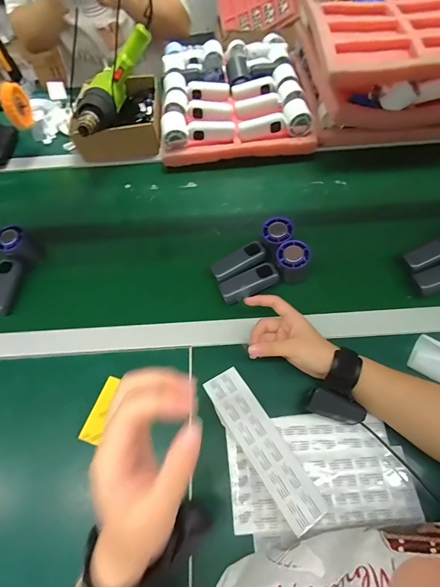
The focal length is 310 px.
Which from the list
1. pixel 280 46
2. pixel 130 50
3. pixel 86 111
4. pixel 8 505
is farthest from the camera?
pixel 280 46

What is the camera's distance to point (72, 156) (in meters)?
0.697

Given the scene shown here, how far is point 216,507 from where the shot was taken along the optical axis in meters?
0.375

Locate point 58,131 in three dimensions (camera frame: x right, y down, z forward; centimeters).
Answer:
(-38.4, -38.6, 73.8)

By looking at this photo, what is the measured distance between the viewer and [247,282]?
49.7 centimetres

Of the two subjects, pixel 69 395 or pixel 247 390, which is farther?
pixel 69 395

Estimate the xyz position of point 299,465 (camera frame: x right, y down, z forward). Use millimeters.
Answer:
(96, 209, 377)

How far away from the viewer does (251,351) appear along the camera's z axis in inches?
16.07

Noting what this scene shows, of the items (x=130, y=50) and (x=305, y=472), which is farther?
(x=130, y=50)

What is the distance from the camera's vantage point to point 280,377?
0.454m

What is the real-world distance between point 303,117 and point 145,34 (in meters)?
0.363

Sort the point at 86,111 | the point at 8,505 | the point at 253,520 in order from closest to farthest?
the point at 253,520 < the point at 8,505 < the point at 86,111

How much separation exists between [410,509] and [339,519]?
83 mm

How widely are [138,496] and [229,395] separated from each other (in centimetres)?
23.9

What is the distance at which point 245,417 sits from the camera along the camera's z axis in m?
0.402

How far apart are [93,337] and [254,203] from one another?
386 millimetres

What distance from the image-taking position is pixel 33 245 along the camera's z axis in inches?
21.80

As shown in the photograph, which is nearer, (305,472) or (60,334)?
(305,472)

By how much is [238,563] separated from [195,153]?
0.671m

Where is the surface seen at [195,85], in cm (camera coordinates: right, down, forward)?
(-5.8, -48.6, 72.4)

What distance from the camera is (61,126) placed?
2.425 ft

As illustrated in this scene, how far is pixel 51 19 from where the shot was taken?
2.476ft

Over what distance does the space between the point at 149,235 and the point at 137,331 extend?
0.779 ft
